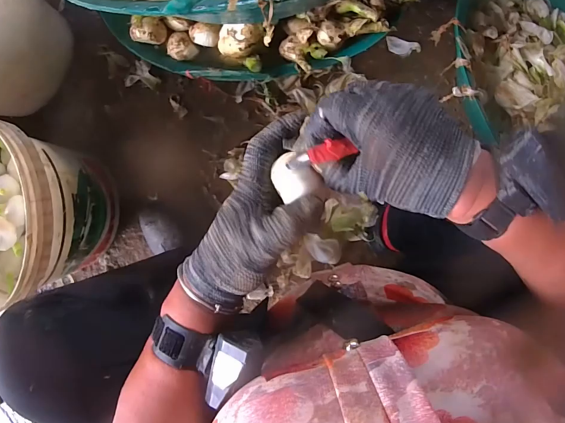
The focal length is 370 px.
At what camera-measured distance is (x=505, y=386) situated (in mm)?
178

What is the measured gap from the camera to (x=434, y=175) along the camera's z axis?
0.727 feet

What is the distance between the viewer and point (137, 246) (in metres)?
0.690

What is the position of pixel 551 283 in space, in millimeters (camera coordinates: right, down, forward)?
(227, 60, 242)

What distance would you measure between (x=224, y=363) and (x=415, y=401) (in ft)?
0.465

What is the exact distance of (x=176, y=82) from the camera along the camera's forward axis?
67.0 cm

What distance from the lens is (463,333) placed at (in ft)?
0.732

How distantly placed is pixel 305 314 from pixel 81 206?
399 mm

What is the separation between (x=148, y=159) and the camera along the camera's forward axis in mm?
680

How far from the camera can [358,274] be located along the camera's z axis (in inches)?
14.38

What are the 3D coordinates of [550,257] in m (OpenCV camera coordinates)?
(0.209, 0.035, 0.229)

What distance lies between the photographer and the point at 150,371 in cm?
26.2

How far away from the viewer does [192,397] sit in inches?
10.35

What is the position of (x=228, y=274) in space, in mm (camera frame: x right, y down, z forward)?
(-39, 45, 258)
